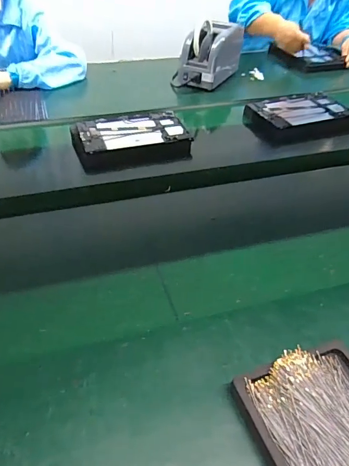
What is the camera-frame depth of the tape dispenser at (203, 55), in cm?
107.6
